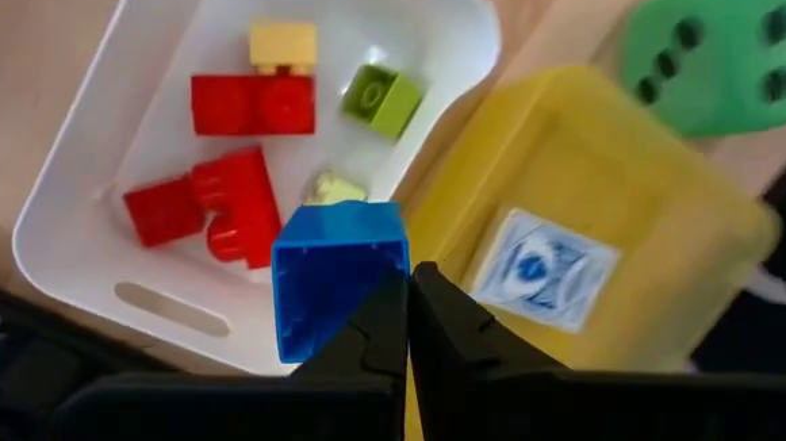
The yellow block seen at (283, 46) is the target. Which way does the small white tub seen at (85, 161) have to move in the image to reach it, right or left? right
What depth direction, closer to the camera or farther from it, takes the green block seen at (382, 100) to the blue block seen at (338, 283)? closer
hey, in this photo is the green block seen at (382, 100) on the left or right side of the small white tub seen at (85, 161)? right
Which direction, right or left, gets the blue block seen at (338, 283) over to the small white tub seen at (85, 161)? left
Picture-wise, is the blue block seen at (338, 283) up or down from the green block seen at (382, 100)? down
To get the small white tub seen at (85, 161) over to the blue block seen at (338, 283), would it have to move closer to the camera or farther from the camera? closer
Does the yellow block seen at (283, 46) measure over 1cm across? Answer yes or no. Yes.
